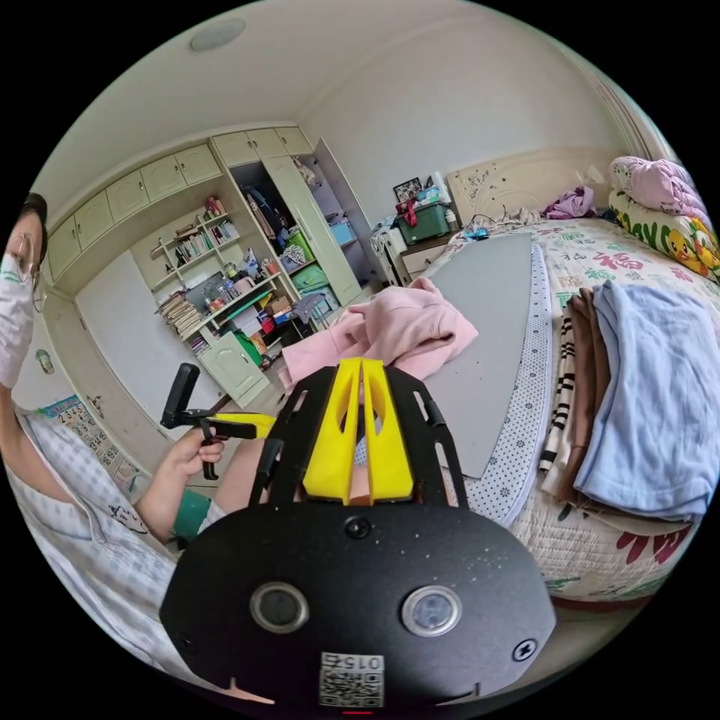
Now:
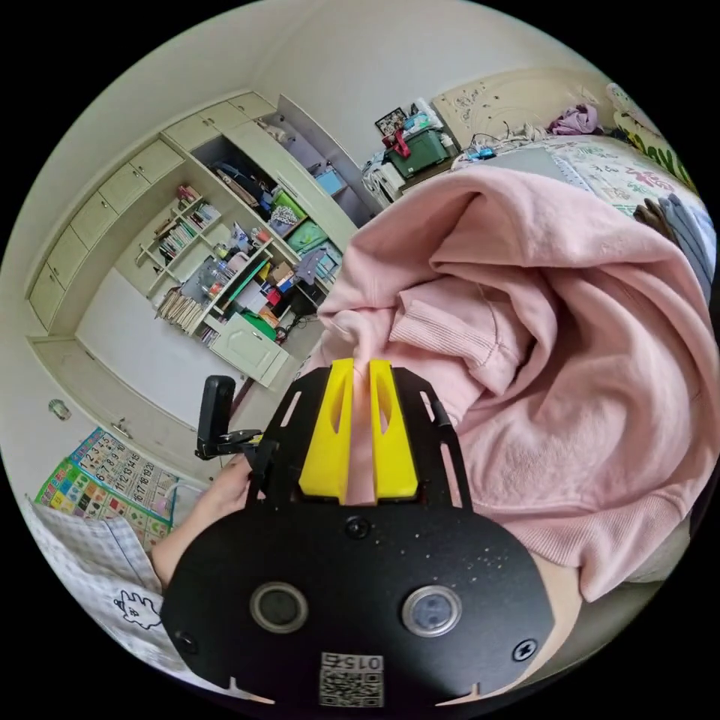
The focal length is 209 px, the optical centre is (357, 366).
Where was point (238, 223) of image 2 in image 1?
[252, 249]
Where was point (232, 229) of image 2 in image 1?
[246, 253]
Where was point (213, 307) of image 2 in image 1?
[211, 321]
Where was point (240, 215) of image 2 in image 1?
[256, 242]
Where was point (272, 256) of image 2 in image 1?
[275, 289]
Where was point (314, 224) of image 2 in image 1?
[319, 269]
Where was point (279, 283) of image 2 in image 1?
[276, 315]
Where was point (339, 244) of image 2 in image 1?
[337, 292]
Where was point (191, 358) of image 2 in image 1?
[177, 360]
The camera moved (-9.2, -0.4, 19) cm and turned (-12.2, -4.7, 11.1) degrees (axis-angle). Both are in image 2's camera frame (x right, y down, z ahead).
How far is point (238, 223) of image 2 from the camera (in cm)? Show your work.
Same point in image 1: (252, 249)
Lens distortion: too large to triangulate
Depth by eye ≈ 267.0 cm
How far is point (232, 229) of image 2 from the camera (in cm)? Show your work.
Same point in image 1: (246, 253)
Lens distortion: too large to triangulate
Depth by eye ≈ 278.7 cm
